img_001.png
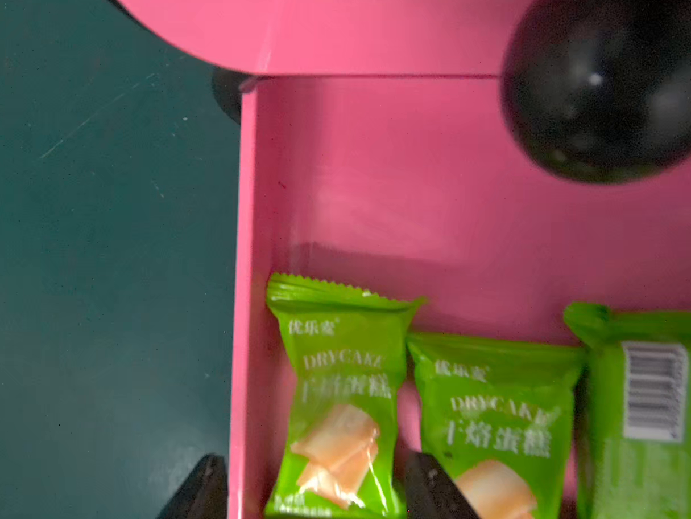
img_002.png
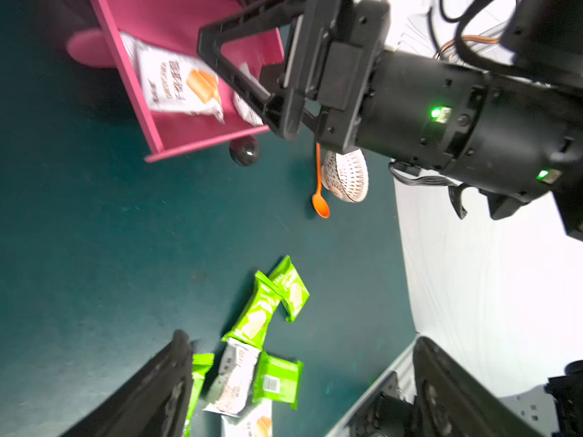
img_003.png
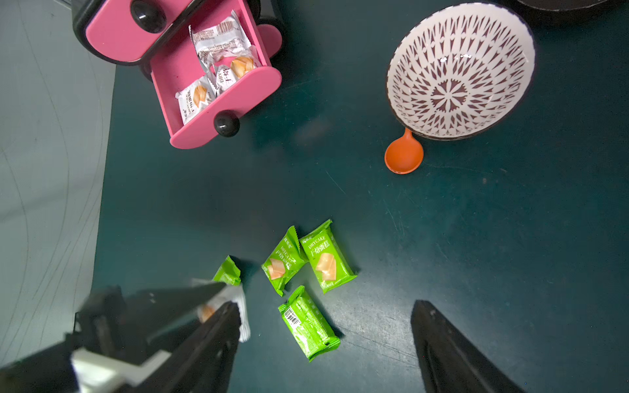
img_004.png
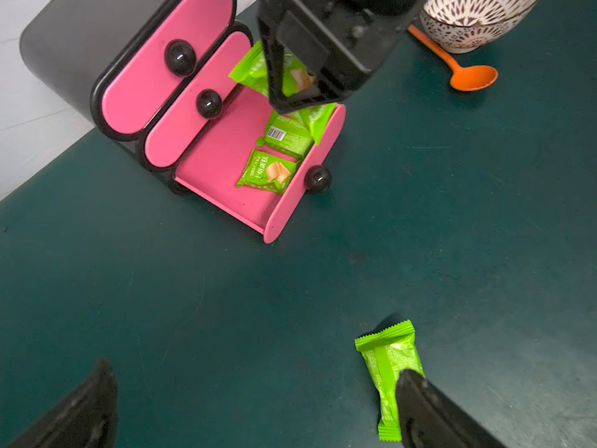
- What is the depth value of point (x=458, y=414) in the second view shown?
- ~7.0 cm
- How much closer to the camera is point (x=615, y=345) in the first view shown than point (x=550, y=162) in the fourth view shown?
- 19.5 cm
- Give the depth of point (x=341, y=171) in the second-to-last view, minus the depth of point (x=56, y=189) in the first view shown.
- 11.0 cm
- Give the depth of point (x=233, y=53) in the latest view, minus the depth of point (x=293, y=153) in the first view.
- 16.7 cm
